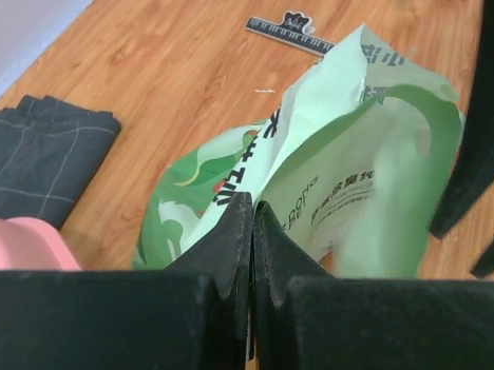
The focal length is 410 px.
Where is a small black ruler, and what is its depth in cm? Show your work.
Pixel: (293, 31)
Edge pixels: (286, 44), (298, 12)
Apparent size = √((298 − 286)² + (44 − 12)²) = 34 px
Real size ≈ 4.7 cm
Distance = focal length × real size ÷ apparent size = 410 × 4.7 ÷ 34 = 56.7 cm
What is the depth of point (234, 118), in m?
0.505
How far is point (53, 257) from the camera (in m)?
0.344
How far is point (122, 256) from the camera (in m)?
0.427
